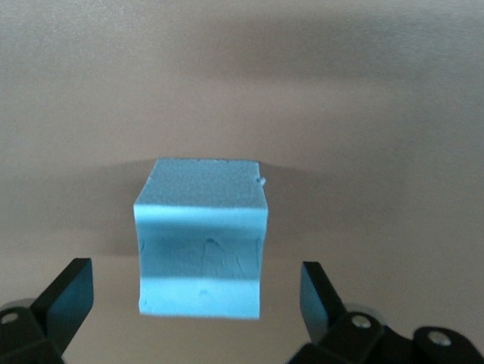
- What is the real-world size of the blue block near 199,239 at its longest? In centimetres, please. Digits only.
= 8.0
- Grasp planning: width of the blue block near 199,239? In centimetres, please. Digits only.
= 5.4
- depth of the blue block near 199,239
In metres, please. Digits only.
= 0.150
